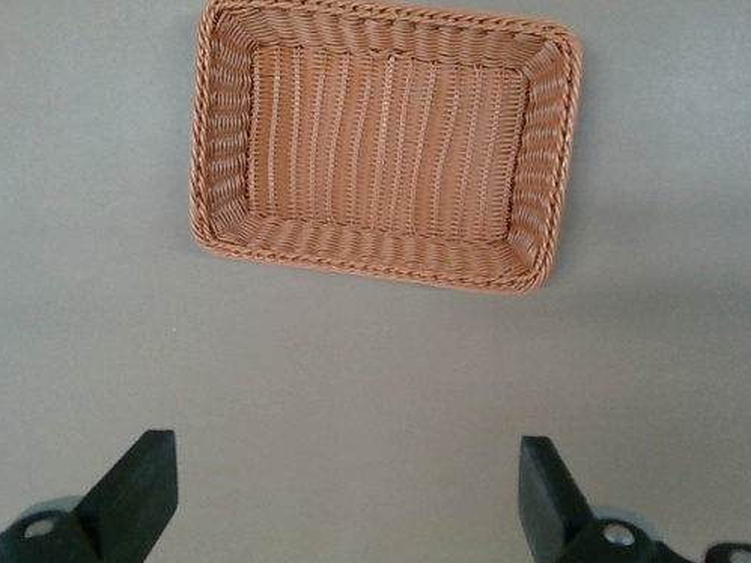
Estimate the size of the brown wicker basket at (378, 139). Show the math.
True span ≈ 34.5 cm
Edges: (194, 121), (568, 160)
Span in the image = √((568 − 194)² + (160 − 121)²) = 376 px
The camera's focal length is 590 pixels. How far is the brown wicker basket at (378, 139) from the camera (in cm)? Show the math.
Distance from the camera = focal length × true span ÷ span in the image = 590 × 34.5 ÷ 376 = 54.1 cm
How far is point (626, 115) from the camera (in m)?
0.567
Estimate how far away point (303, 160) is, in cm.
59.8
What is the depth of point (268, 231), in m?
0.594
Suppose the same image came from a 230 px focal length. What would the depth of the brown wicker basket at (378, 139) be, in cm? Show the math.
Distance from the camera = focal length × true span ÷ span in the image = 230 × 34.5 ÷ 376 = 21.1 cm
